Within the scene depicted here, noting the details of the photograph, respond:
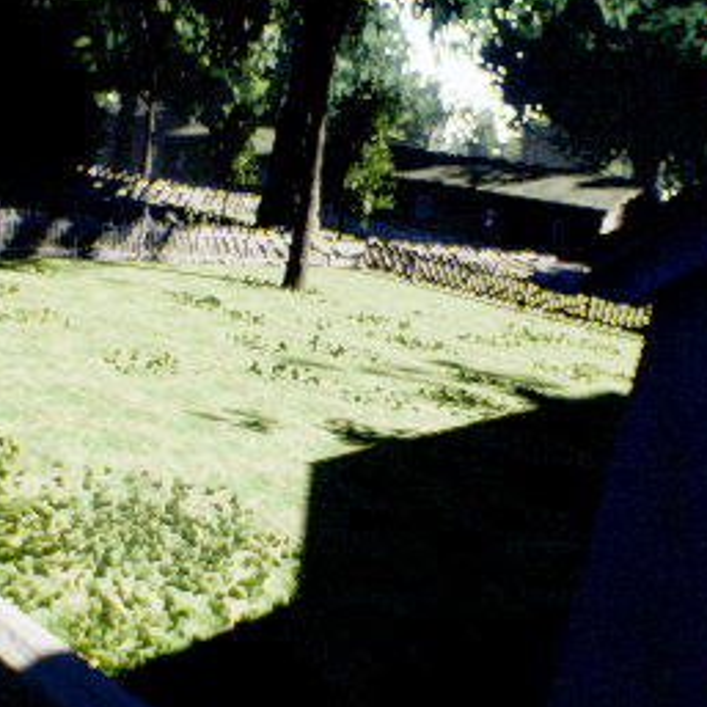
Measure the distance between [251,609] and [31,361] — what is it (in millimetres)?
7996

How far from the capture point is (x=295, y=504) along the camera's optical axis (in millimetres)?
9830

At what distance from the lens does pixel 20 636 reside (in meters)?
4.79

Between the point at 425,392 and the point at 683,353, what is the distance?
12.2 m

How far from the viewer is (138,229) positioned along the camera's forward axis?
27.3m

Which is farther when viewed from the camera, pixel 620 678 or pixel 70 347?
pixel 70 347

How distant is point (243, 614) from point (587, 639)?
3016mm

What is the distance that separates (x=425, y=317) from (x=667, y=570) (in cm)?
2224

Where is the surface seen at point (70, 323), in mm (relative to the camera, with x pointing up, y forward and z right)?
(565, 16974, -5611)

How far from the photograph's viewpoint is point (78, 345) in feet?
50.3

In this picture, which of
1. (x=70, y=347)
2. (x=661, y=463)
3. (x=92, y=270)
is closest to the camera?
(x=661, y=463)

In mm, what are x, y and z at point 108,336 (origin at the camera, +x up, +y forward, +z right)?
(284, 16409, -4685)

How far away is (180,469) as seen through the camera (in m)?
10.2

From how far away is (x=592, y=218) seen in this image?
179 ft

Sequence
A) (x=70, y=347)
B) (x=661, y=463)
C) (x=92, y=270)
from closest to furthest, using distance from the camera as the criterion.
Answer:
1. (x=661, y=463)
2. (x=70, y=347)
3. (x=92, y=270)

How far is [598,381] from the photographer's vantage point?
842 inches

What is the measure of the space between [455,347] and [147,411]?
1151cm

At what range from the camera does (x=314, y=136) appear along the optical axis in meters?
26.8

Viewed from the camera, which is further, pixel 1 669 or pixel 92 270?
pixel 92 270

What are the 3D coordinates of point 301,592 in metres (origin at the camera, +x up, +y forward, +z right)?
(-2.15, 7.78, -0.49)

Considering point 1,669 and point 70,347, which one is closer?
point 1,669

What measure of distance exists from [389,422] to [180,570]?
22.5 feet

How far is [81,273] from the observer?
2327 centimetres
